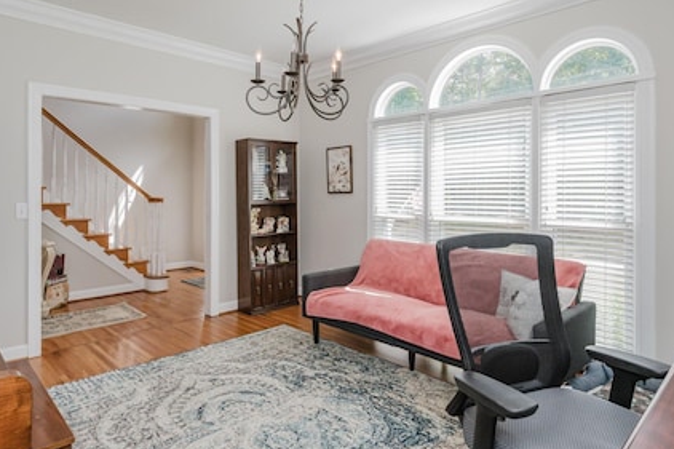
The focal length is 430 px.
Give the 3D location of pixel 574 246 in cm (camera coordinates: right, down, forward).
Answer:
(177, 16, 325)

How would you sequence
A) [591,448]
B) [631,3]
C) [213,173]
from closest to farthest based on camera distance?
[591,448]
[631,3]
[213,173]

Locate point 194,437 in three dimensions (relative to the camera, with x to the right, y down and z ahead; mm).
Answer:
(-760, 1119, 2289)

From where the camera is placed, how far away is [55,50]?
343 cm

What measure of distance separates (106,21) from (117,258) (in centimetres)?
327

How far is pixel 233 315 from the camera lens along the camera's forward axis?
463 cm

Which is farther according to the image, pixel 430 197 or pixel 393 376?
pixel 430 197

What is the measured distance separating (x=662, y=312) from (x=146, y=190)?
6.90 metres

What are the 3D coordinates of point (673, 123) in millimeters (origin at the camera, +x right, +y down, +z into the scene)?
(2175, -658, 2812)

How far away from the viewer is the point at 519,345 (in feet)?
5.22

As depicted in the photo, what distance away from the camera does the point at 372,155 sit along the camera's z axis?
4.53 meters

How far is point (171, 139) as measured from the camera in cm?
741

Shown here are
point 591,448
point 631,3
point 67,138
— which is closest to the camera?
point 591,448

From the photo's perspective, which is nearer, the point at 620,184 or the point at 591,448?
the point at 591,448

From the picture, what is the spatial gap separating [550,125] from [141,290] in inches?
213

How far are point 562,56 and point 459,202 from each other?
1.39m

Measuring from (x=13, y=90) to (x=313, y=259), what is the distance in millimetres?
3282

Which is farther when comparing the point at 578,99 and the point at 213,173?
the point at 213,173

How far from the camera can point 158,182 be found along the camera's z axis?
7264mm

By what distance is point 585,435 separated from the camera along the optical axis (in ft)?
4.46

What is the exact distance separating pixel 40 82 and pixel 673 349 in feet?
16.5

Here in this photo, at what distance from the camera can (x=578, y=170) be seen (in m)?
3.21

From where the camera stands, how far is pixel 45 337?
3882 mm
